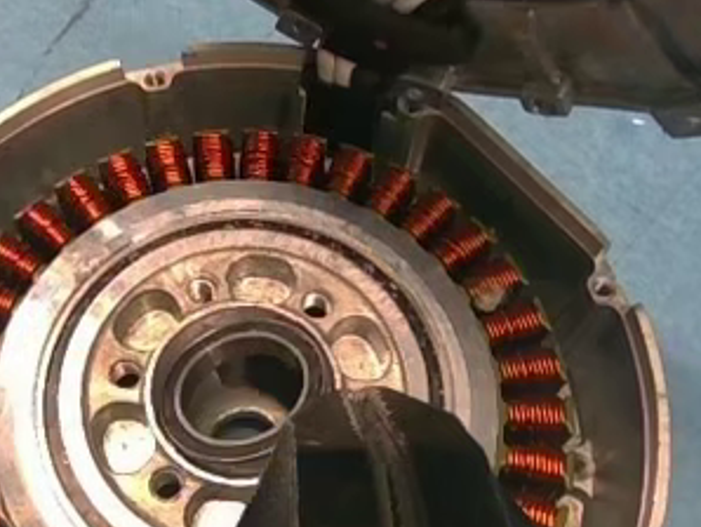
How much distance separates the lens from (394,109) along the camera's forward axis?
13.0 cm

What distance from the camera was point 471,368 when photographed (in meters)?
0.118

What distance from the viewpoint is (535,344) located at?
0.123 m

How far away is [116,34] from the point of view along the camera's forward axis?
17.3 cm

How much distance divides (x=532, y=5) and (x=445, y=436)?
1.95 inches

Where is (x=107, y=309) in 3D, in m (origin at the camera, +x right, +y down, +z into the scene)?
(-0.031, 0.006, 0.116)

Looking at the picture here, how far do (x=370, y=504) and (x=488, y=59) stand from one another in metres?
0.065

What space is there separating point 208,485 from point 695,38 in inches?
2.87

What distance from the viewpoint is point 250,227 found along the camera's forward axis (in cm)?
12.2

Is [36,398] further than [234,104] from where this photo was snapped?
No

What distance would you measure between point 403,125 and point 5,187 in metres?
0.055

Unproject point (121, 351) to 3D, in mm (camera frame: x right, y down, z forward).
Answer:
(-29, 11, 114)

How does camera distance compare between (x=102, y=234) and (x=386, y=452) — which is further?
(x=102, y=234)

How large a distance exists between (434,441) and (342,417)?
0.042 ft

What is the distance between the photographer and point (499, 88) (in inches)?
4.74

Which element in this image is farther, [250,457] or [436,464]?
[250,457]

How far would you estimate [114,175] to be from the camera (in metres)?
0.126

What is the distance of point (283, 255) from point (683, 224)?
82 mm

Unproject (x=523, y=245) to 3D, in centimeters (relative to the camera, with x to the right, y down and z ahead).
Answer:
(2.3, -0.2, 12.7)

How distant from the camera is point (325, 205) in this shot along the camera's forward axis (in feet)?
0.409

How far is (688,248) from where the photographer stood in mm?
166

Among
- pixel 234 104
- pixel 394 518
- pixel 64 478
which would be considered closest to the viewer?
pixel 394 518

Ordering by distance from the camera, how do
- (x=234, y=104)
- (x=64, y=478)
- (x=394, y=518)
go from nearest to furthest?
(x=394, y=518)
(x=64, y=478)
(x=234, y=104)
